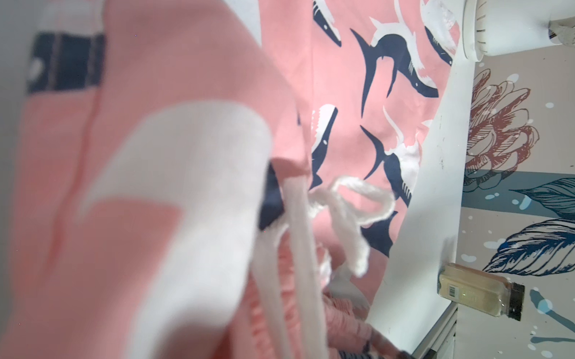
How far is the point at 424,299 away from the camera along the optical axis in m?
0.422

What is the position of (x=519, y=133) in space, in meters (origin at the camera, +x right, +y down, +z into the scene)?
(0.494, -0.094, 0.569)

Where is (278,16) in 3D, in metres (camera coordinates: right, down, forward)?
(-0.005, -0.078, 0.123)

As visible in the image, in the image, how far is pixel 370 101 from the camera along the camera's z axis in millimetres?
205

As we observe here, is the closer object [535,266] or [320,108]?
[320,108]

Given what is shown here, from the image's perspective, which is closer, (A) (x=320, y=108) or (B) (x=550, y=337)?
(A) (x=320, y=108)

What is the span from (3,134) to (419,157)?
0.316 meters

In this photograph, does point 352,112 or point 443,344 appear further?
point 443,344

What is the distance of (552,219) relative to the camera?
0.537 m

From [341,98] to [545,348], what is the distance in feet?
2.318

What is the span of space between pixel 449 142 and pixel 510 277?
34.7 cm

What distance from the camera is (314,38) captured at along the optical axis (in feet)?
0.479

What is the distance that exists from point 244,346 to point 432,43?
330 mm

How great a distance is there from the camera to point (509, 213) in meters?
0.579

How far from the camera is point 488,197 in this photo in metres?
0.602

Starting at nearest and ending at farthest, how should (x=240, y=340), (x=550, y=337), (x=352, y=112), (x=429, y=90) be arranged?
(x=240, y=340)
(x=352, y=112)
(x=429, y=90)
(x=550, y=337)

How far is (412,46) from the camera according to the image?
25.2cm

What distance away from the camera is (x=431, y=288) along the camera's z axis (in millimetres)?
450

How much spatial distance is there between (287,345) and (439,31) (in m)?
0.356

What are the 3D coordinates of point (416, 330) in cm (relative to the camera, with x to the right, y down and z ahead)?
(19.8, 22.0, 40.2)

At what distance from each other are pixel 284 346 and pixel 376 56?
0.205 m

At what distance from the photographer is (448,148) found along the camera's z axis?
0.454 metres

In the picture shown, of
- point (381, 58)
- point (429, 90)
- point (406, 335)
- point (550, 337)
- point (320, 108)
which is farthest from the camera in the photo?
point (550, 337)
